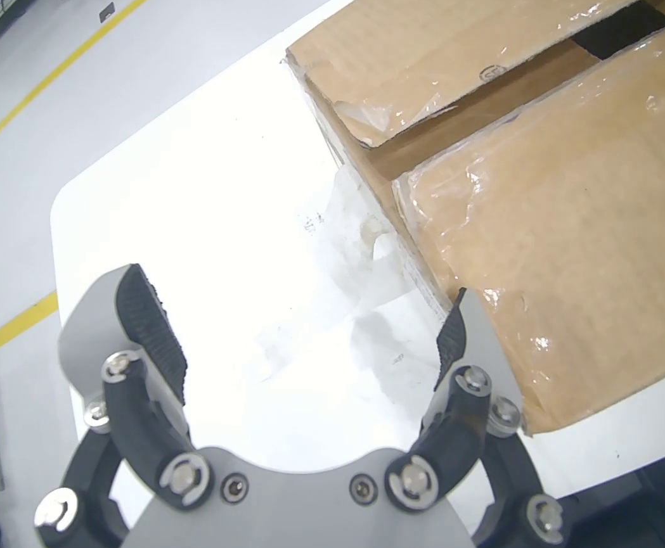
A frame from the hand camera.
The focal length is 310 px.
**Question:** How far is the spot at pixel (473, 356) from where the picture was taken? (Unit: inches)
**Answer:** ~3.7 in.

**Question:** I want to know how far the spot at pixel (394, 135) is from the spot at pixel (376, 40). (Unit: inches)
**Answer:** ~2.4 in.

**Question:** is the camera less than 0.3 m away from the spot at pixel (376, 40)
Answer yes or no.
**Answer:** Yes.

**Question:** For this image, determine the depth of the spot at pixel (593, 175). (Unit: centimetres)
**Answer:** ~12.1 cm.

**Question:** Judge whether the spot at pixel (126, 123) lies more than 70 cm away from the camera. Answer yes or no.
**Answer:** Yes.

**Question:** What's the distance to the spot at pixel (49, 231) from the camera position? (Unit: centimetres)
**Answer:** ~127.7 cm.

